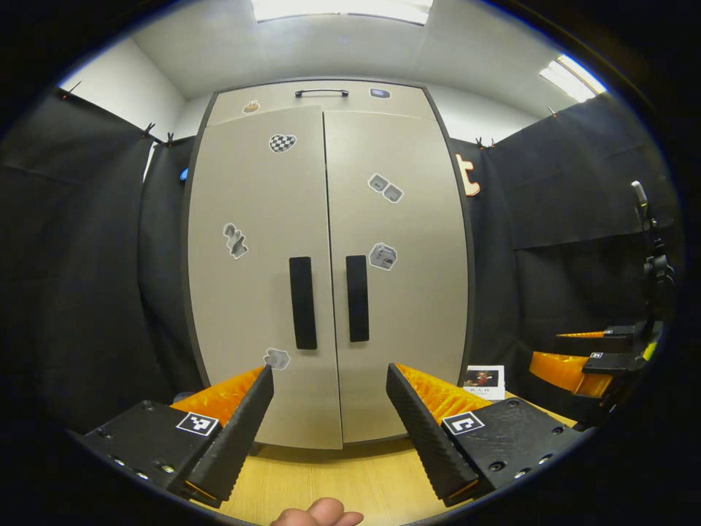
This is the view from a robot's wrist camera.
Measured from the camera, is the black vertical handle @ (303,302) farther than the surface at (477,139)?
No.
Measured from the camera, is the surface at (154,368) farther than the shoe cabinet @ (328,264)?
Yes.
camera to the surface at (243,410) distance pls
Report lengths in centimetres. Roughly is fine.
8 cm.
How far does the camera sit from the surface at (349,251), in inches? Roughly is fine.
14 in.
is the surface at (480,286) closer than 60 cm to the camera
No.
